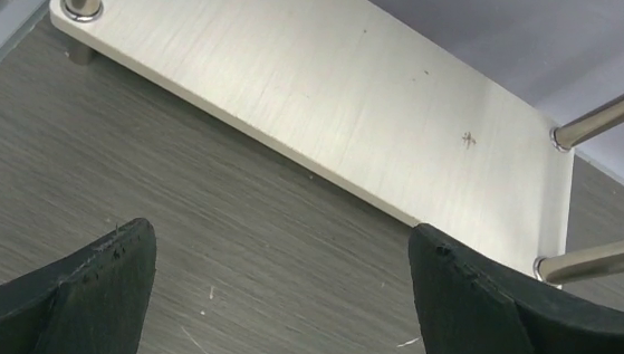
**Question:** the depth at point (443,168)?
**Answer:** 45.0 centimetres

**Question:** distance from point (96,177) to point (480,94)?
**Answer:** 38.0 centimetres

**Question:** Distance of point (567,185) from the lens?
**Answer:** 50.9 centimetres

